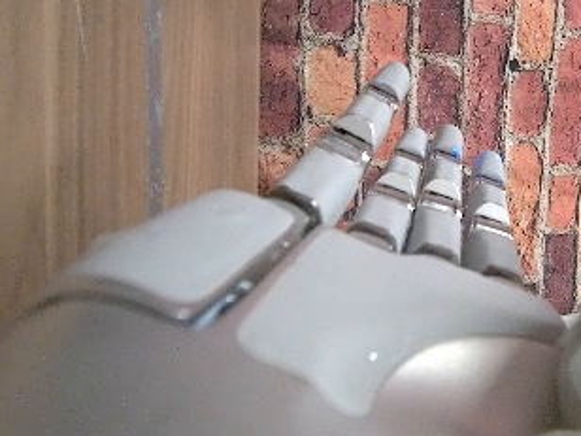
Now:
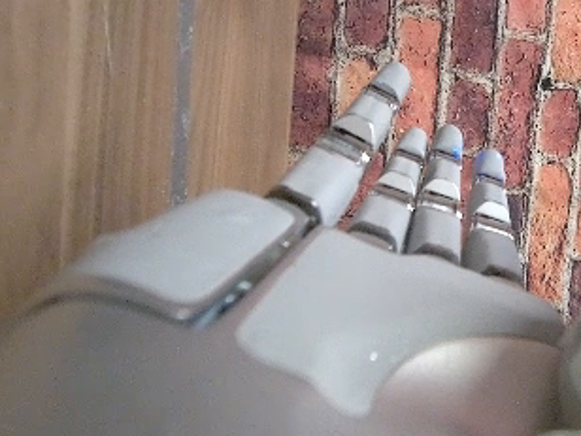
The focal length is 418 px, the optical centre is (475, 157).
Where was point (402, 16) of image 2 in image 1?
[368, 1]
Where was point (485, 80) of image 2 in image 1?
[454, 63]
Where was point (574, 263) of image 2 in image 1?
[547, 237]
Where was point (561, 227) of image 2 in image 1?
[533, 204]
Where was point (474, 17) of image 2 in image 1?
[440, 2]
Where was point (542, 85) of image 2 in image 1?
[510, 67]
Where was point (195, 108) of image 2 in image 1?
[167, 96]
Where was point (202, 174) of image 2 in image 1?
[177, 163]
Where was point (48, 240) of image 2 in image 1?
[34, 226]
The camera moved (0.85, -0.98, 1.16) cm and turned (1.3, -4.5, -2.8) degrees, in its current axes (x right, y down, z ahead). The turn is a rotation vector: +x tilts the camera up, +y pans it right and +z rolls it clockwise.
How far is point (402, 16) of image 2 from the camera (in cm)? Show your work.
Match in image 1: (368, 1)
Lens distortion: small, but non-square pixels can throw off triangulation
Estimated depth ~ 54.1 cm
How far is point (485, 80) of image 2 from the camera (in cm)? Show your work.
Match in image 1: (454, 63)
Lens distortion: small, but non-square pixels can throw off triangulation
Estimated depth ~ 57.2 cm
